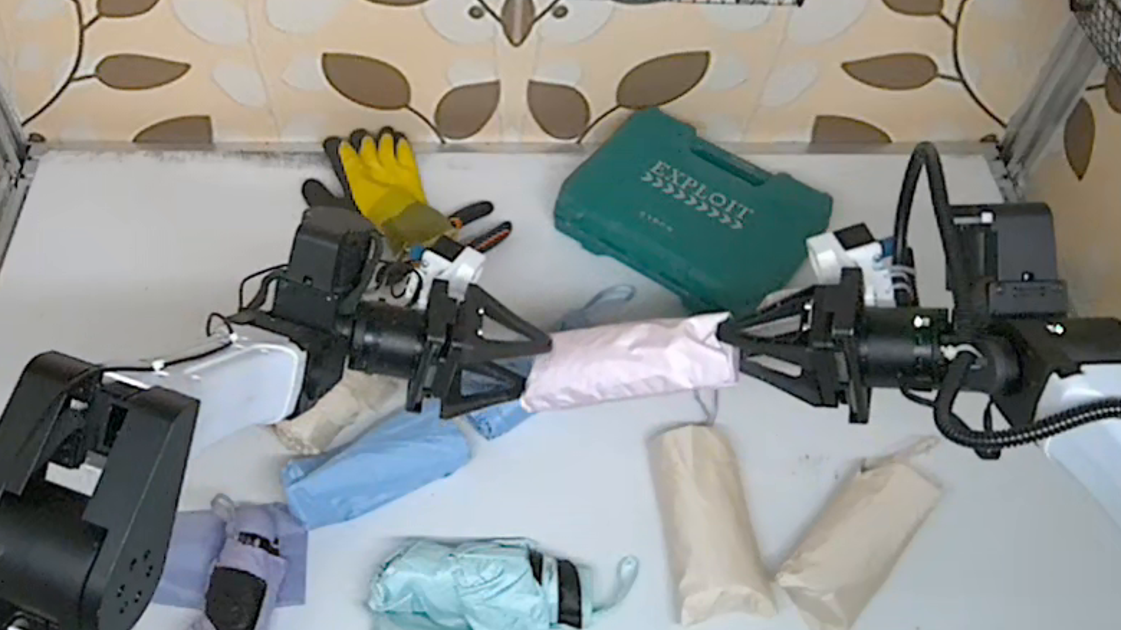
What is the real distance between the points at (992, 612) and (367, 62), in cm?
80.2
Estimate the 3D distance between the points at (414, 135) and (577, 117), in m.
0.191
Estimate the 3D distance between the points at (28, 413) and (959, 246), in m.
0.578
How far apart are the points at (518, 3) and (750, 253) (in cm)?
35.6
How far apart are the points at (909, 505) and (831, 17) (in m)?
0.516
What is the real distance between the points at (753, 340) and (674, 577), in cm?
25.3
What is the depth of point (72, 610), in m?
0.508
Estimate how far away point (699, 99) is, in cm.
121.9
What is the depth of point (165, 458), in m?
0.526
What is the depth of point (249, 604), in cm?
85.4
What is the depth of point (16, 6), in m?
1.113
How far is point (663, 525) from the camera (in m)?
0.933
